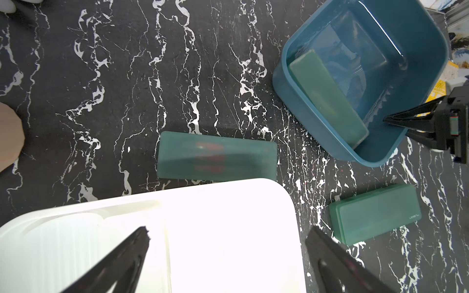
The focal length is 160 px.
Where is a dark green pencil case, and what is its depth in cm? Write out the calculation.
Position in the image: (216, 158)
Opposite edges: (157, 154), (277, 162)
Size in the image = sqrt((277 - 157)^2 + (162 - 154)^2) = 120 px
Actual size ≈ 19.6 cm
Depth = focal length * actual size / size in the image = 160 * 19.6 / 120 = 26.1 cm
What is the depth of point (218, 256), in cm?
25.9
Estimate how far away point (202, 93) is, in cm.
29.6
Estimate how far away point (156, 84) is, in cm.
28.0
